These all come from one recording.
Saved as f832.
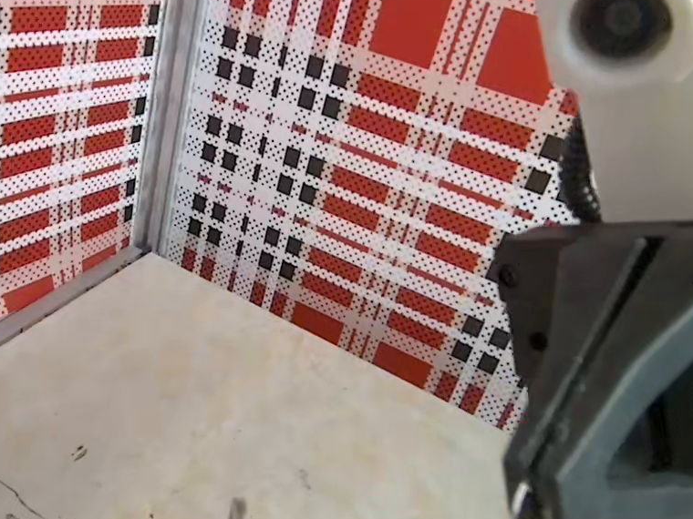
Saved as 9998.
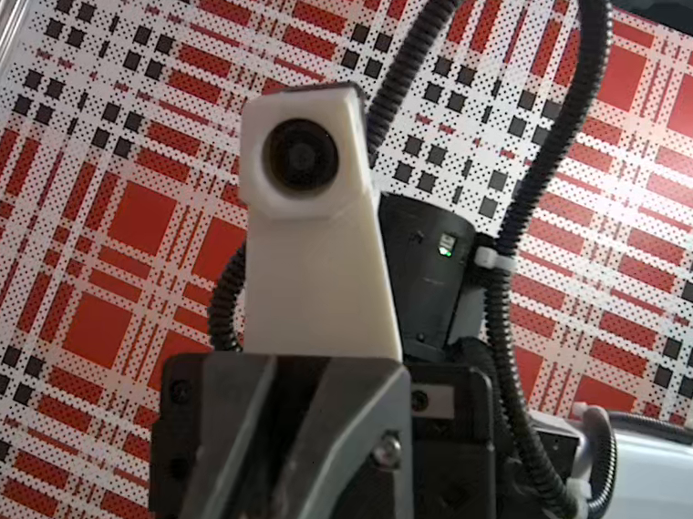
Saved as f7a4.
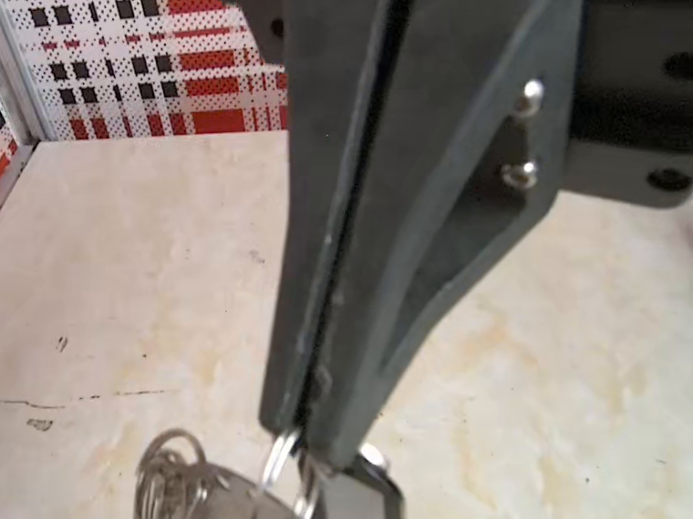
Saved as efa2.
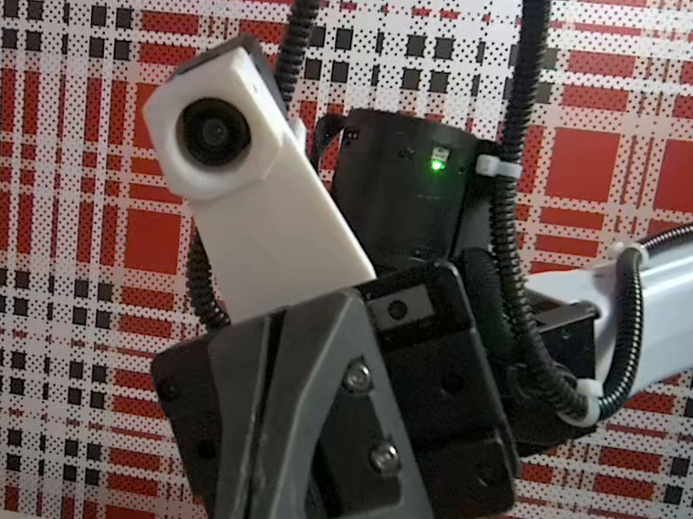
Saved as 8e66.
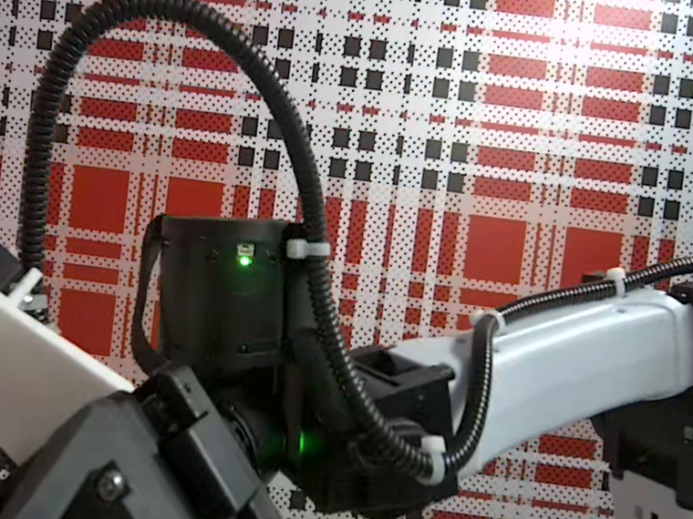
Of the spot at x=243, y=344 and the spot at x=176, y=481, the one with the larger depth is the spot at x=243, y=344.
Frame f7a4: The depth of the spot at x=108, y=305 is fifty-four centimetres.
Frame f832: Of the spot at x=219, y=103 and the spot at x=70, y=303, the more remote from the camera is the spot at x=219, y=103.
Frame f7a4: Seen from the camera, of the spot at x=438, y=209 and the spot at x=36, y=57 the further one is the spot at x=36, y=57.
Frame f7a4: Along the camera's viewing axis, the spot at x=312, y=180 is ten centimetres out.
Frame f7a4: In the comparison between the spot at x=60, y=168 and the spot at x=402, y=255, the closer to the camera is the spot at x=402, y=255.
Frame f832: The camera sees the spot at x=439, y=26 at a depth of sixty-four centimetres.
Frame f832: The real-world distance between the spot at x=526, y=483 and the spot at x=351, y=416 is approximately fifty-one centimetres.
